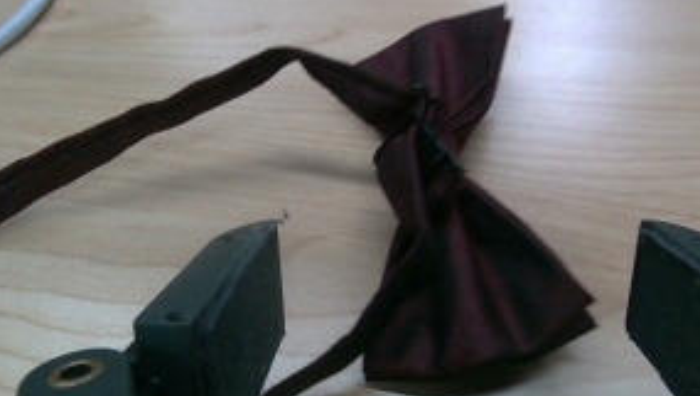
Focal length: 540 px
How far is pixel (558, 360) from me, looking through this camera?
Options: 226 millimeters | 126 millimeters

126 millimeters

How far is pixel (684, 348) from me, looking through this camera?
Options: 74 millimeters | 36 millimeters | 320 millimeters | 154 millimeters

74 millimeters

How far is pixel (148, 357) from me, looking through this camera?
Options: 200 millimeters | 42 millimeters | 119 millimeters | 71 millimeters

71 millimeters

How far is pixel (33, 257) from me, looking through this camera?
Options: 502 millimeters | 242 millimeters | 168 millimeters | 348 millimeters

168 millimeters

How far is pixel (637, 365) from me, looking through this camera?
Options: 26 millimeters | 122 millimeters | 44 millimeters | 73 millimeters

122 millimeters

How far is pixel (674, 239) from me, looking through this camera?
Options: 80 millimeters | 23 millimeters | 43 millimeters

80 millimeters

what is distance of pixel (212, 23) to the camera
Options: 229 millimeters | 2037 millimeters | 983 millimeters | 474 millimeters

229 millimeters

